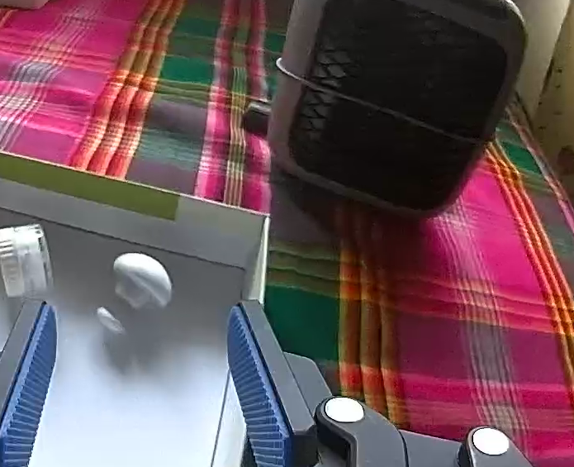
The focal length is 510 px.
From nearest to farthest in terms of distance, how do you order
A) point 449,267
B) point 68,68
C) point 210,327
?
point 210,327 → point 449,267 → point 68,68

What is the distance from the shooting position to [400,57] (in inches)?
8.66

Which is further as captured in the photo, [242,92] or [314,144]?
[242,92]

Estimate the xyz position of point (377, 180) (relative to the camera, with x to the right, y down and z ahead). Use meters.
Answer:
(0.047, -0.026, 0.261)

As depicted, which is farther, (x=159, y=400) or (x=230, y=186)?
(x=230, y=186)

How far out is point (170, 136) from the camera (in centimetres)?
27.9

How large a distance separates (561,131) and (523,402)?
1.745 ft

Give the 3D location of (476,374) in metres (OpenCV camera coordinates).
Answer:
(0.096, 0.068, 0.230)

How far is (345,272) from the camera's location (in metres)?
0.248

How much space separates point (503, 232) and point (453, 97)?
124mm

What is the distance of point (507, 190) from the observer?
35.2 centimetres

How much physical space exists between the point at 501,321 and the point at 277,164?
15.4 cm

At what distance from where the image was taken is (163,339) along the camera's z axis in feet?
0.629

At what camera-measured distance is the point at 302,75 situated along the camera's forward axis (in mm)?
236

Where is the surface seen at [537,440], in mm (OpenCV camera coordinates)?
(128, 99, 212)

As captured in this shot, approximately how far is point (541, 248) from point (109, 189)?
0.910 ft

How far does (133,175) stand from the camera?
249 mm

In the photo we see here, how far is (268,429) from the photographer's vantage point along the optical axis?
8.6cm

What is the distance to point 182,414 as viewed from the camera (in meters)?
0.174

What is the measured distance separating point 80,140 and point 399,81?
0.169 metres

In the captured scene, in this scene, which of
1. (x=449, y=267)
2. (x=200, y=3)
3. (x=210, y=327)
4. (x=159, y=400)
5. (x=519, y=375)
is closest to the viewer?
(x=159, y=400)

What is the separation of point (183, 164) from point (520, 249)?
0.220 metres

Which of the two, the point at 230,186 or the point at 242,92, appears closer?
the point at 230,186
